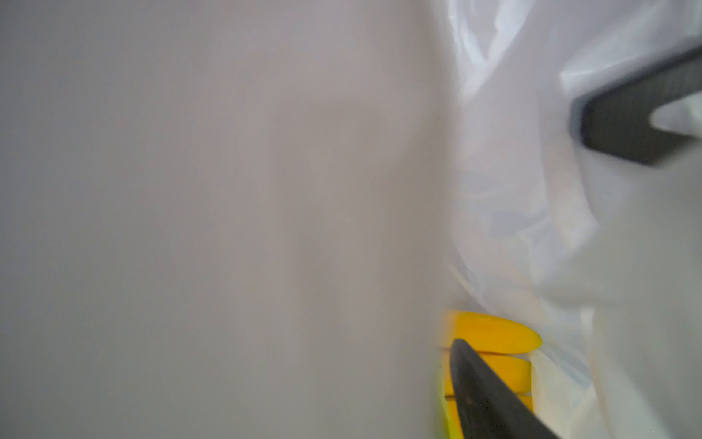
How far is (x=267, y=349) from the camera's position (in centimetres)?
19.7

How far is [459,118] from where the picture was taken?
0.227m

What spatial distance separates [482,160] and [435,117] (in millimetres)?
56

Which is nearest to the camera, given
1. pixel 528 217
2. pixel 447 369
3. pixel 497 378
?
pixel 497 378

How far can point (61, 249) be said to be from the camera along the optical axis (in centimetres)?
17.3

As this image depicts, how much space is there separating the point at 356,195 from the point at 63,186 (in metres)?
0.228

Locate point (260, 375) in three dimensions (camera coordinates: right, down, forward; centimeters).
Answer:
(-3.3, 5.1, 8.5)

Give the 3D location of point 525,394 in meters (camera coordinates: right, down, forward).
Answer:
(0.130, 0.127, 0.189)

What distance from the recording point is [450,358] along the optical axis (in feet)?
0.311

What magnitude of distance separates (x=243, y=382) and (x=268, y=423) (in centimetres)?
14.5

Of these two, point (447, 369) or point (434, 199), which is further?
point (434, 199)

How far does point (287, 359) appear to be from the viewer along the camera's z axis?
0.199 m

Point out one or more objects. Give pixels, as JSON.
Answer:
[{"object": "banana", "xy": [494, 334]}]

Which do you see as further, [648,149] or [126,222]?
[126,222]

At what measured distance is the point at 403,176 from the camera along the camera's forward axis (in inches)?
9.08

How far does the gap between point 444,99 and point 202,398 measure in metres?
0.300

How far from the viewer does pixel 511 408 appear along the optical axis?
0.206 feet

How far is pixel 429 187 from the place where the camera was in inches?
8.91
